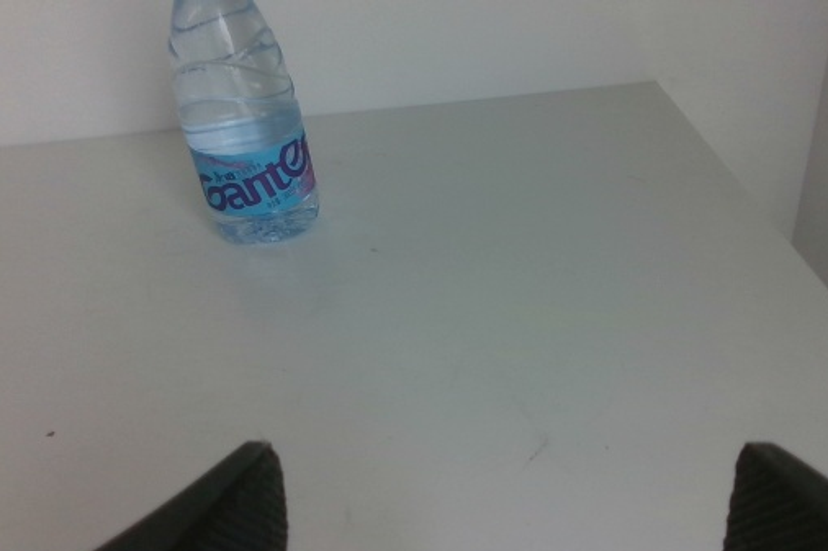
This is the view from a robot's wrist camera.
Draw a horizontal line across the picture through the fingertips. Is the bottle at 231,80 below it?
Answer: No.
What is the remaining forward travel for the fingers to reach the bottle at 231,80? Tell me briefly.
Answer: 31.8 cm forward.
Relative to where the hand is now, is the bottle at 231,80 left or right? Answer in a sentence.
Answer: For the bottle at 231,80, it's left.
